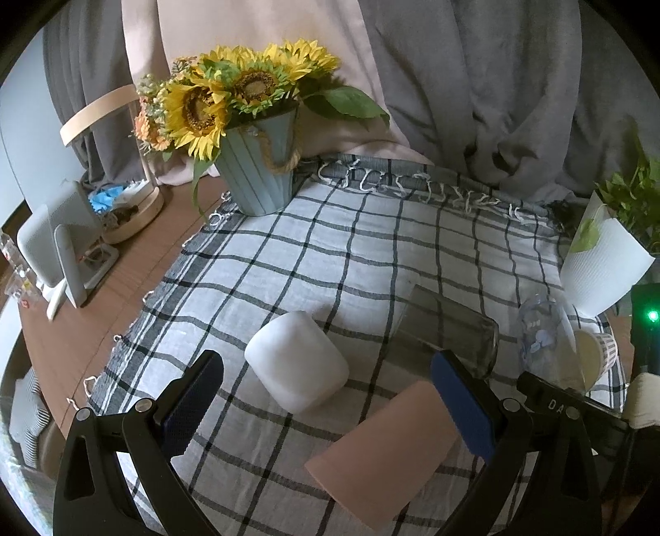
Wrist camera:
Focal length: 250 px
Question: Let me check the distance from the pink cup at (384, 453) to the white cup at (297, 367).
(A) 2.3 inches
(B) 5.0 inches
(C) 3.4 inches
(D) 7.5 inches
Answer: C

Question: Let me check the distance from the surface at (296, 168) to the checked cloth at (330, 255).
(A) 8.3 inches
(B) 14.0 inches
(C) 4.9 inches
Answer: A

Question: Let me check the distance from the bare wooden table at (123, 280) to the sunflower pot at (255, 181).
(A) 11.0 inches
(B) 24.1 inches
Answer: A

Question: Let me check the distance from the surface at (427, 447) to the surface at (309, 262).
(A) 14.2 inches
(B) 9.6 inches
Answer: B

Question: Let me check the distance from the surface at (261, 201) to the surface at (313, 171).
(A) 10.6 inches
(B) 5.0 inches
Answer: B

